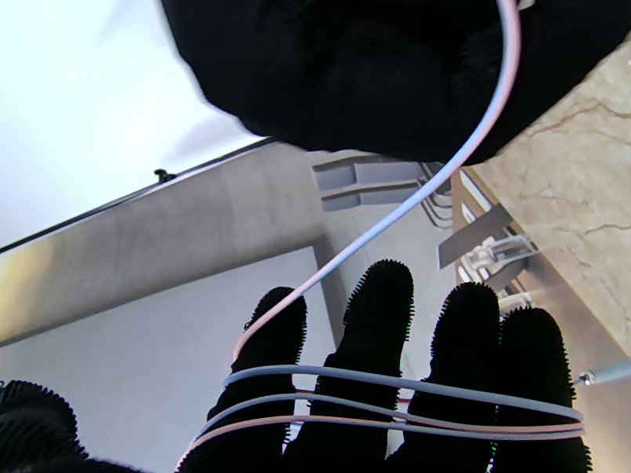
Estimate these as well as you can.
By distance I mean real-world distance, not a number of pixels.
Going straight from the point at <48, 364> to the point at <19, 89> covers 1.163 m.
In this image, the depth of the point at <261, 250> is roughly 0.822 m.
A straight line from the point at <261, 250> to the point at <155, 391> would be 0.311 m long.
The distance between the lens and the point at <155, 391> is 0.642 m.
